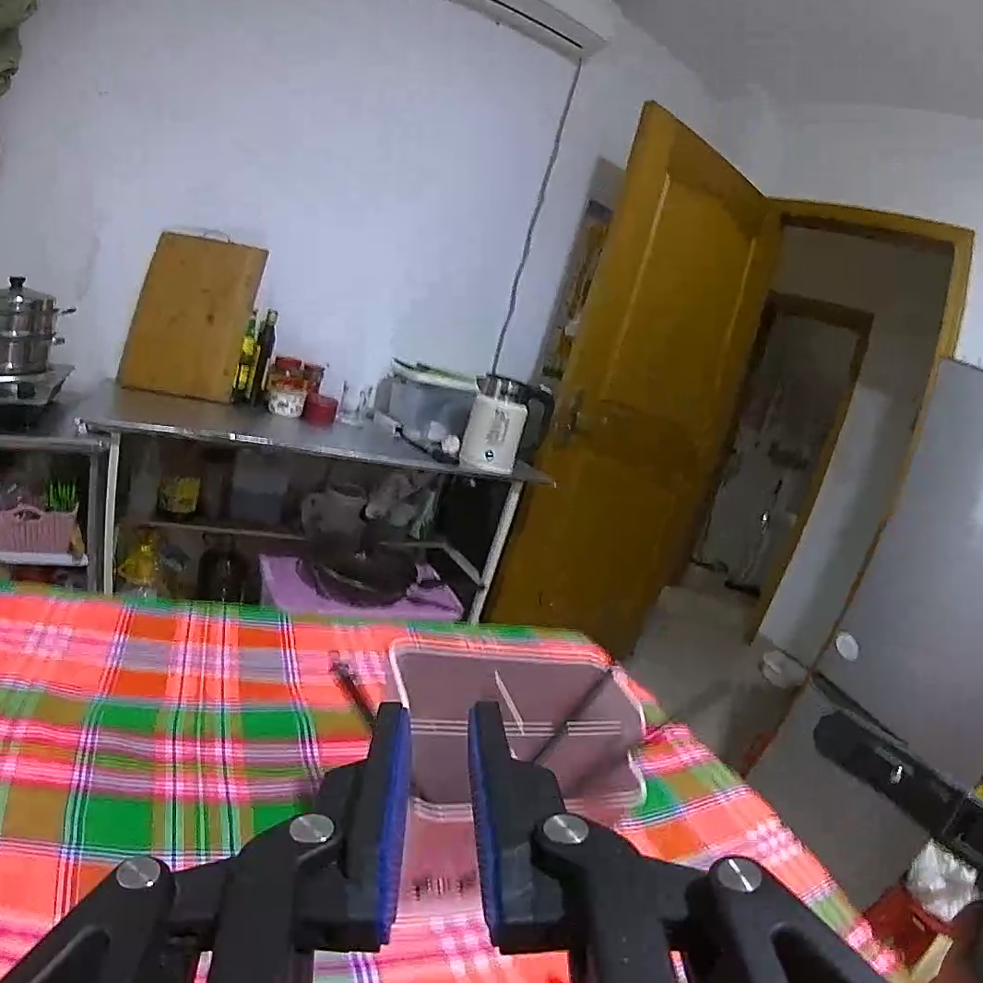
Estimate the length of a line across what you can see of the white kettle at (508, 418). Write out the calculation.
Physical size ≈ 24.1 cm
Edge pixels: (495, 471), (519, 381)
Size in the image = √((519 − 495)² + (471 − 381)²) = 93 px
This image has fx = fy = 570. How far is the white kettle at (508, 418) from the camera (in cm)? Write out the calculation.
Distance = focal length × physical size ÷ size in the image = 570 × 24.1 ÷ 93 = 147.7 cm
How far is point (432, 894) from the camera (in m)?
0.294
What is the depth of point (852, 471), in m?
2.340
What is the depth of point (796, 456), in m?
3.476
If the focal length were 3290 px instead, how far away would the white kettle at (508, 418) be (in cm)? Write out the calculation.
Distance = focal length × physical size ÷ size in the image = 3290 × 24.1 ÷ 93 = 852.6 cm
